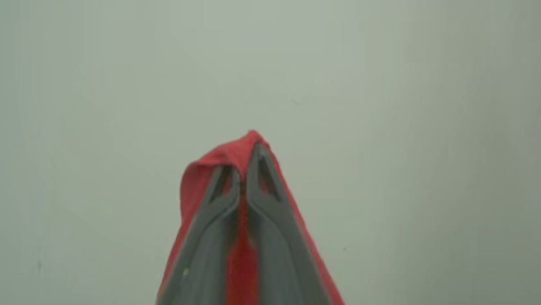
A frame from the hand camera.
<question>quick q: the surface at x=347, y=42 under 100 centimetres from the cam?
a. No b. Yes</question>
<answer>b. Yes</answer>
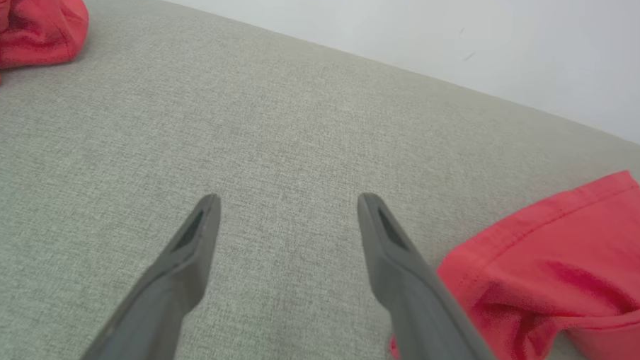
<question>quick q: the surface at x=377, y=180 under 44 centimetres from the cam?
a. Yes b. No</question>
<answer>a. Yes</answer>
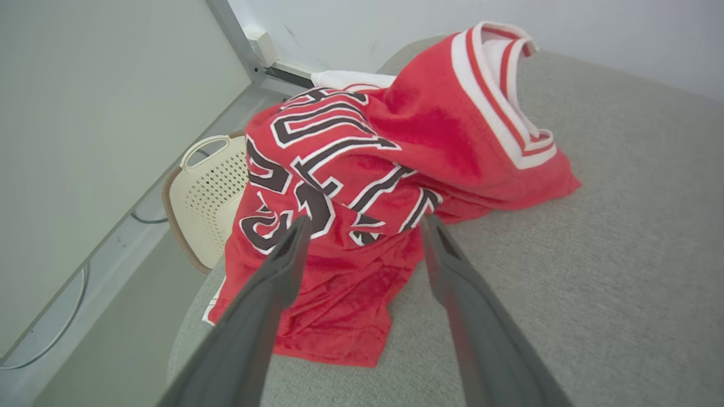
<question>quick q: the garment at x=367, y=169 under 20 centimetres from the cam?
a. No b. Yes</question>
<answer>b. Yes</answer>
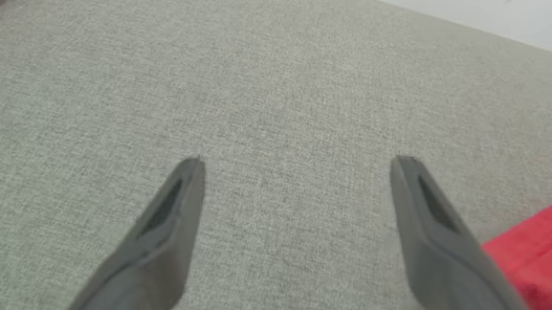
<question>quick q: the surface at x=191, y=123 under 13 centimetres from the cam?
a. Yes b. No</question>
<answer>b. No</answer>
